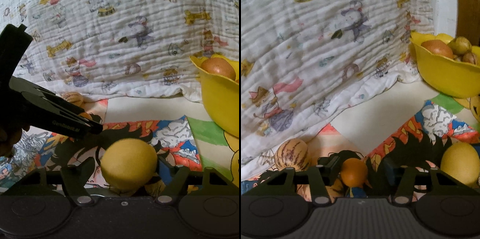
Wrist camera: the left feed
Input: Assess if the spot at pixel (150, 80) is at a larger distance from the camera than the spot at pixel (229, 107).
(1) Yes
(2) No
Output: 1
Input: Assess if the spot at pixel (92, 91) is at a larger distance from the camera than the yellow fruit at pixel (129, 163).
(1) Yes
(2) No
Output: 1
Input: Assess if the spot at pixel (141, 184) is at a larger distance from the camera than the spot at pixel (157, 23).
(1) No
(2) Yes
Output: 1
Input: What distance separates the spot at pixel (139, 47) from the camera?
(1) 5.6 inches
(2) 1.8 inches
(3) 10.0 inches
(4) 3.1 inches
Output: 3
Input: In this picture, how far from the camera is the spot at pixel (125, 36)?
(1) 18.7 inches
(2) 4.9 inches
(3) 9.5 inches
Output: 3
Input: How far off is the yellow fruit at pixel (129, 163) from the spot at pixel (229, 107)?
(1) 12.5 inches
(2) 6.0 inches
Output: 2
